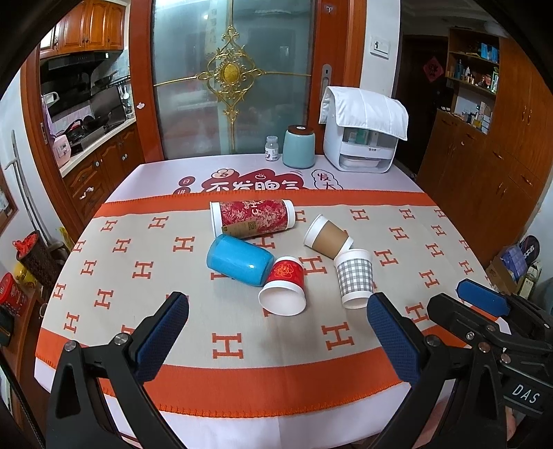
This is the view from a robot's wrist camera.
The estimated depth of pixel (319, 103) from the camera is 704 mm.
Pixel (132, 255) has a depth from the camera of 405 mm.
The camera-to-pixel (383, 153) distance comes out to 666 mm.
